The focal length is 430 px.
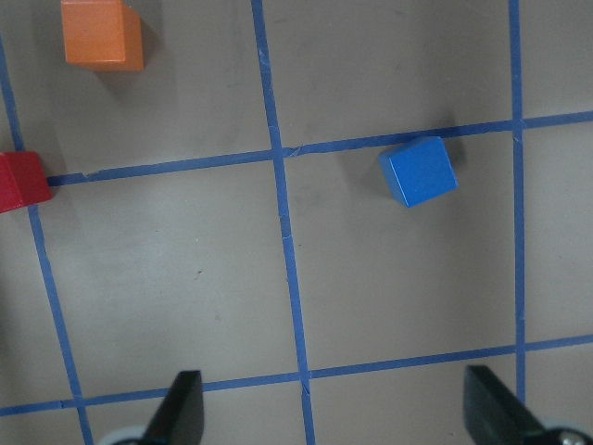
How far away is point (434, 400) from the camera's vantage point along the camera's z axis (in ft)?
1.572

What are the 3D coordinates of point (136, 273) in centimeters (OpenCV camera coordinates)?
(-16.6, 5.3, 44.1)

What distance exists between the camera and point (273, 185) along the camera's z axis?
0.427 meters

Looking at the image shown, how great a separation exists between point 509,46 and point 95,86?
1.288ft

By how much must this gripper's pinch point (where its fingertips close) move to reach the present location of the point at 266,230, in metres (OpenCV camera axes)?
(-0.044, -0.050, 0.276)

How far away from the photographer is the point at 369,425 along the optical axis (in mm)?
483

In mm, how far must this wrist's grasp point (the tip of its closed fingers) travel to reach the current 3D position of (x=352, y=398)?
347

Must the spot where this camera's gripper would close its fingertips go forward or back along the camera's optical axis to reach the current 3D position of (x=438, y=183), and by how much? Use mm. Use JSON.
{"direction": "forward", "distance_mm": 220}

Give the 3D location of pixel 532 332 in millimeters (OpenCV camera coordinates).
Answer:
(254, 119, 467)

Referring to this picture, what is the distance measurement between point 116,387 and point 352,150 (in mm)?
355

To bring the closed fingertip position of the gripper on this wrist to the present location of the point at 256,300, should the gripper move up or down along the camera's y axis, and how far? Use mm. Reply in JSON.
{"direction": "down", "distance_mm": 24}

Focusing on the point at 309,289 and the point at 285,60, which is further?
the point at 309,289

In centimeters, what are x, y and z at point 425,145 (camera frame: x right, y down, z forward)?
(11.1, -6.8, 37.6)

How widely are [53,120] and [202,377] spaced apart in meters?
0.301

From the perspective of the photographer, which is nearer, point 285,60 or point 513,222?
point 285,60

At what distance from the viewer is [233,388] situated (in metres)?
0.470

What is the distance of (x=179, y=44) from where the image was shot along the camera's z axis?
1.311ft

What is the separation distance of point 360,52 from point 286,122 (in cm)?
9.5

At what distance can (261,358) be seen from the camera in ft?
1.520

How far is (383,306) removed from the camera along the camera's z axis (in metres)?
0.456

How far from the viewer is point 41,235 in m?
0.430

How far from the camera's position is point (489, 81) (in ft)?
1.358

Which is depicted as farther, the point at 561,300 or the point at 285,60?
the point at 561,300

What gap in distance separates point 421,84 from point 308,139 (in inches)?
4.71

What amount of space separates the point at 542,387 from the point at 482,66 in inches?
13.93
